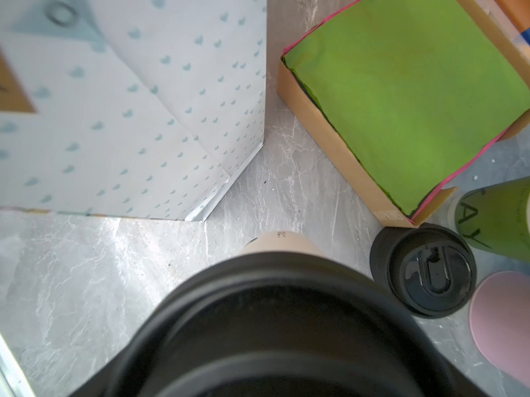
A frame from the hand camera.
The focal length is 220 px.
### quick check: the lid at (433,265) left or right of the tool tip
right

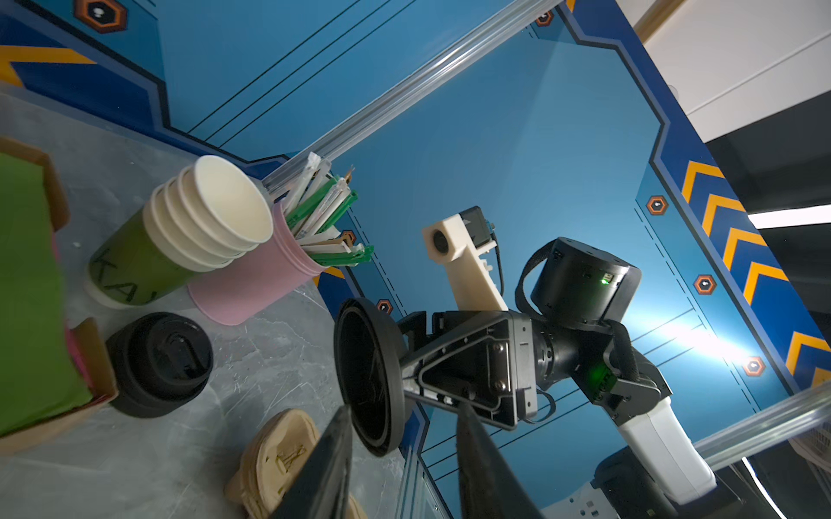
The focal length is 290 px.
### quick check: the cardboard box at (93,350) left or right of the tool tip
left

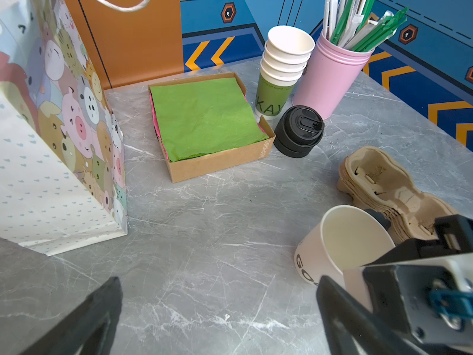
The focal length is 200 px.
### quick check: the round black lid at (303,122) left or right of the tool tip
right

